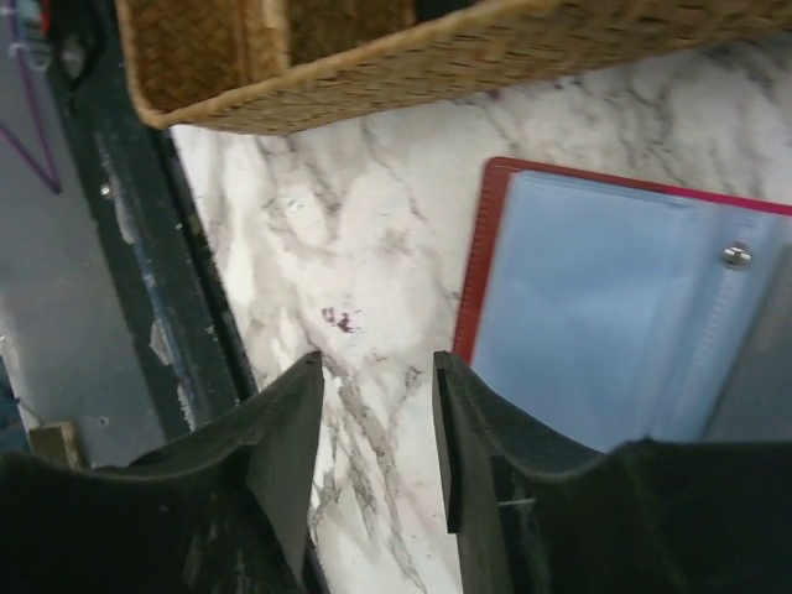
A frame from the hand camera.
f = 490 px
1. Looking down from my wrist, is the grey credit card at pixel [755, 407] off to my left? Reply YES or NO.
NO.
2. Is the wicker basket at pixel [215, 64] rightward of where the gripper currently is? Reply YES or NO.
NO.
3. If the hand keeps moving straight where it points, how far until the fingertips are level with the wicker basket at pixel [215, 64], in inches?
Approximately 6.2 in.
